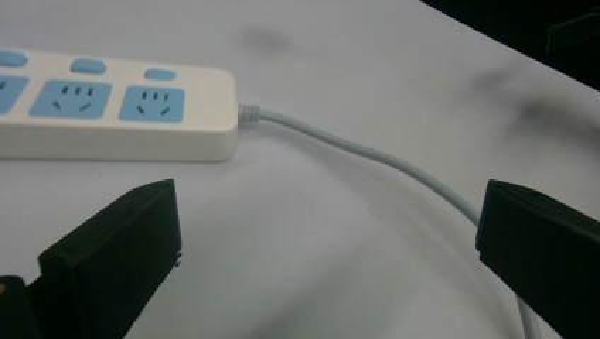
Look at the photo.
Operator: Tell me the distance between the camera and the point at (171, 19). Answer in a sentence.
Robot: I'd say 32.0cm.
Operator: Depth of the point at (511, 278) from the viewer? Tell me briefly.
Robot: 7.7cm, roughly.
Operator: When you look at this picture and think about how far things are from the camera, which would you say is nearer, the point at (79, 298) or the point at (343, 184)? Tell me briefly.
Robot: Looks like the point at (79, 298).
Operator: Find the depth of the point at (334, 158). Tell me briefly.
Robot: About 23.7cm.
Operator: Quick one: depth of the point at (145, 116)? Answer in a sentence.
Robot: I'd estimate 18.0cm.
